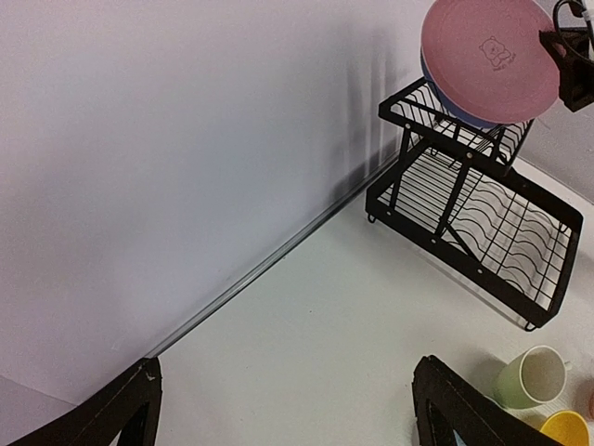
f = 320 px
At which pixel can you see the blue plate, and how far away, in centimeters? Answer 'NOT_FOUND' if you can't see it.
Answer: column 444, row 97, 39 cm
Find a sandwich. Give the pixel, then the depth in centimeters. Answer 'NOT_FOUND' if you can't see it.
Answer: NOT_FOUND
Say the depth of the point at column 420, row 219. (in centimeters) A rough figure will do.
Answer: 58
